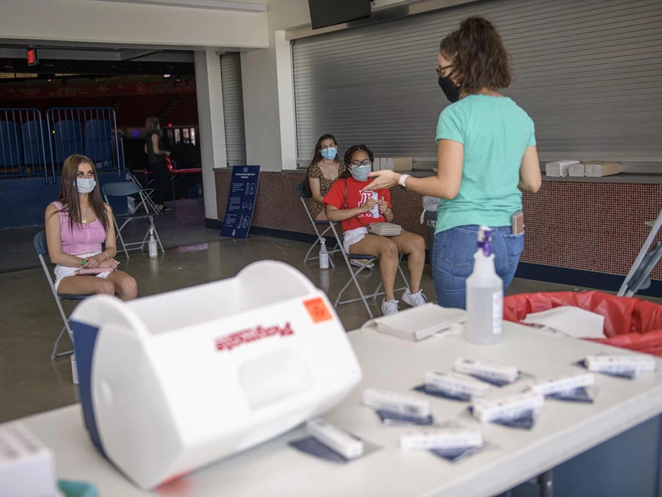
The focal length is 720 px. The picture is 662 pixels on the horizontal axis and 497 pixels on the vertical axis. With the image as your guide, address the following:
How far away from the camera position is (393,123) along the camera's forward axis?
7.21m

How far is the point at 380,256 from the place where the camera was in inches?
190

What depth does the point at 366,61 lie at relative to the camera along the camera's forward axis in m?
7.43

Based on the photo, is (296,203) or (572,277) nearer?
(572,277)

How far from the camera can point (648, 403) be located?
1.47 meters

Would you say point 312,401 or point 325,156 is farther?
point 325,156

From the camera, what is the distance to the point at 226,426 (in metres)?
1.13

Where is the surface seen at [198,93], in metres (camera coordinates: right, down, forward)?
(-1.76, -2.07, 9.53)

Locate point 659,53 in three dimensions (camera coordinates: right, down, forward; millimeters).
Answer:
(2284, -1358, 5024)

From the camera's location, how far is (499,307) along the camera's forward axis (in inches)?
68.9

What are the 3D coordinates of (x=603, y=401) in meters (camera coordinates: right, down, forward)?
(0.54, 0.30, 1.44)

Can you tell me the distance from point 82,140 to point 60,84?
24.2ft

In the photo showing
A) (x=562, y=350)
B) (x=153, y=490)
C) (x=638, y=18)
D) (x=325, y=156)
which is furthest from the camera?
(x=325, y=156)

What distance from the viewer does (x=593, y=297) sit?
2.28 meters

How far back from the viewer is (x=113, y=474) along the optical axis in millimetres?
1243

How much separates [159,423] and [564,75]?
17.2 ft

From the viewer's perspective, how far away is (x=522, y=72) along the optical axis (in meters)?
5.90

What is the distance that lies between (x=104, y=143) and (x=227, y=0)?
5.14 metres

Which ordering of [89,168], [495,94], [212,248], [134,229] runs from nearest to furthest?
[495,94] < [89,168] < [212,248] < [134,229]

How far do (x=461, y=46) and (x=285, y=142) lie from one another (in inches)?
244

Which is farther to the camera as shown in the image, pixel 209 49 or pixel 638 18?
pixel 209 49

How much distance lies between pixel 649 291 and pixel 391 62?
338 centimetres

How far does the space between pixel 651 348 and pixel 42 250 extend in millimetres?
3432
